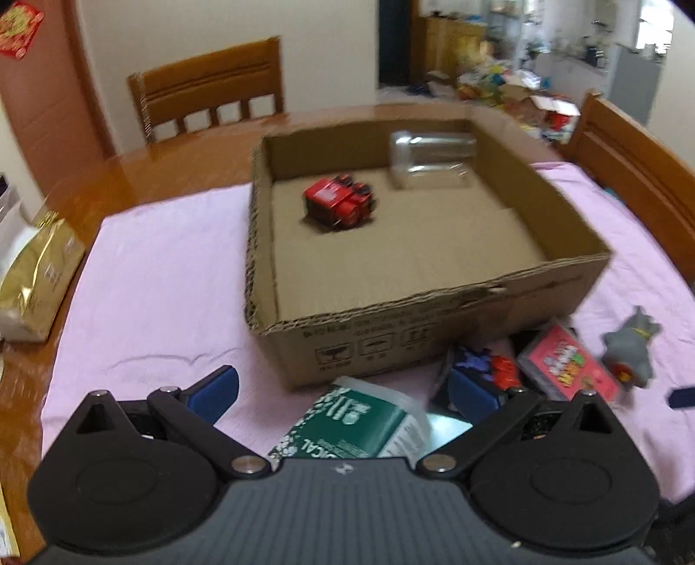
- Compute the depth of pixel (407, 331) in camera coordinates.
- Around 175 millimetres.
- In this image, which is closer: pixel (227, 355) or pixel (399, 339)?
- Pixel (399, 339).
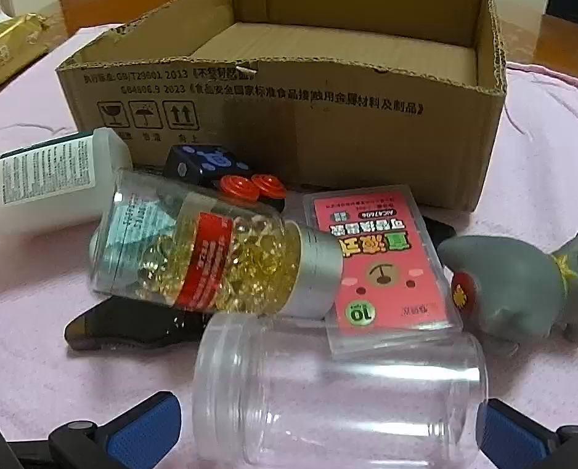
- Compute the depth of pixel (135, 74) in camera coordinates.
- Around 231 millimetres.
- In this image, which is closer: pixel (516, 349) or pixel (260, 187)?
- Pixel (516, 349).
